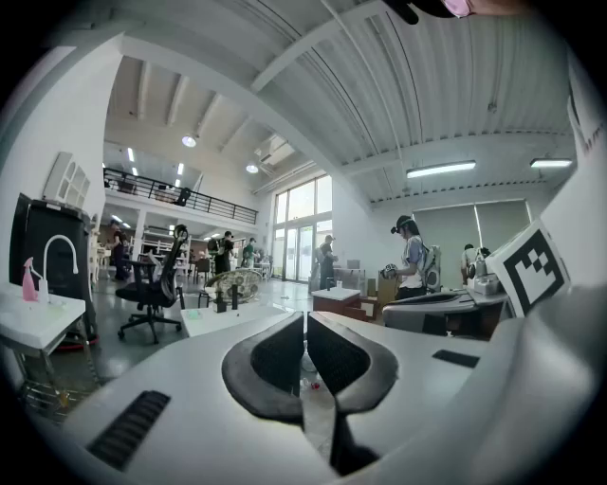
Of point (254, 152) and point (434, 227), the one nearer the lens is point (434, 227).
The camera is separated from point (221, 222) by 5.6 m.
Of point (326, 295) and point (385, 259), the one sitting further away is point (385, 259).
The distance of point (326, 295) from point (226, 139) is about 6.6 m.
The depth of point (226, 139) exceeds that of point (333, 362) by 4.6 m.
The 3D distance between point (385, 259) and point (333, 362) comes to 4.0 m.
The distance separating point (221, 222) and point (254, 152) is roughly 3.3 m.
